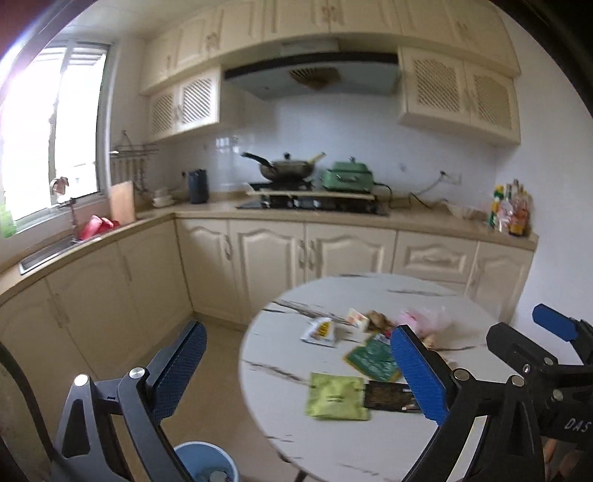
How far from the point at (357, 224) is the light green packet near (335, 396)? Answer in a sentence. Measured point to point, the light green packet near (335, 396) and the point at (357, 224) are 0.962m apart.
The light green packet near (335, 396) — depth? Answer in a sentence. Measured from the camera, the light green packet near (335, 396) is 0.245m away.
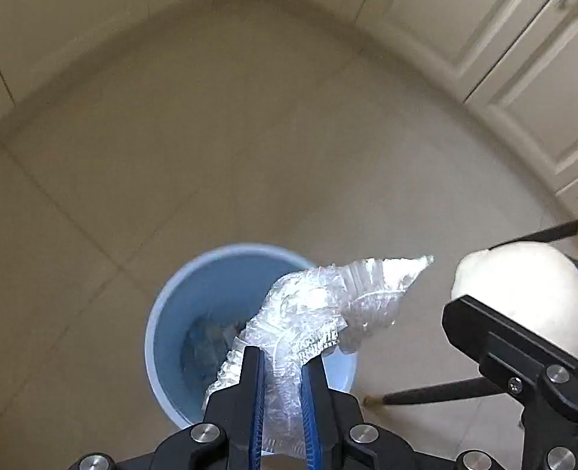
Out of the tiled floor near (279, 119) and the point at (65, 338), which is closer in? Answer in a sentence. Weighing the tiled floor near (279, 119) against the point at (65, 338) for camera distance, the nearer is the point at (65, 338).
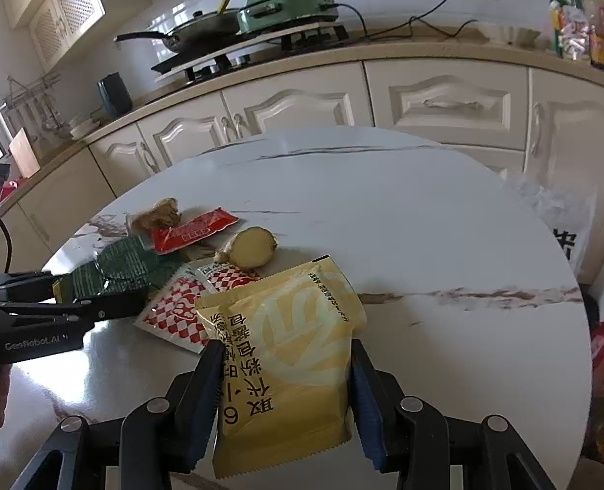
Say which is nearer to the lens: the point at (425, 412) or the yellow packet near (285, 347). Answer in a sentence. Between the point at (425, 412) and the yellow packet near (285, 347), the one more in the foreground is the point at (425, 412).
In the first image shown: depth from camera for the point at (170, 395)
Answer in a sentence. Relative to the camera, the point at (170, 395) sits at a depth of 0.071m.
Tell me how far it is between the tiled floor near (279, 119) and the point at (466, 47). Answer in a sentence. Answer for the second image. The point at (466, 47) lies at a distance from the tiled floor near (279, 119) of about 0.650m.
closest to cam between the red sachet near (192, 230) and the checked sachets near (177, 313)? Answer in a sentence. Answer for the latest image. Checking the red sachet near (192, 230) against the checked sachets near (177, 313), the one with less depth is the checked sachets.
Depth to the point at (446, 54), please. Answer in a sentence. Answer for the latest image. The distance between the camera and the point at (446, 54) comes out to 0.564m.
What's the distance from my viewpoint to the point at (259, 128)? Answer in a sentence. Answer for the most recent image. Judging by eye, the point at (259, 128) is 0.882m from the camera.
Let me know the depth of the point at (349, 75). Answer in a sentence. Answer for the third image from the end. The estimated depth of the point at (349, 75) from the camera is 1.078m.
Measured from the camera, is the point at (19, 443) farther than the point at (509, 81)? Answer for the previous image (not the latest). No.
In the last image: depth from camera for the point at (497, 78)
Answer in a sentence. Looking through the camera, the point at (497, 78) is about 0.549m away.
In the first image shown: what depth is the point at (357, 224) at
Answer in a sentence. The depth of the point at (357, 224) is 1.114m.
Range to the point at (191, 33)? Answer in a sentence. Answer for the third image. Looking through the camera, the point at (191, 33) is about 0.856m away.
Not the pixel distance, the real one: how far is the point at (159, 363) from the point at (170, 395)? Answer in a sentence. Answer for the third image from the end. The distance separating the point at (159, 363) and the point at (170, 395) is roughly 0.013m.
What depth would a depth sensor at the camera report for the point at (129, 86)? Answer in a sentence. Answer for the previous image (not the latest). The depth of the point at (129, 86) is 0.920m.
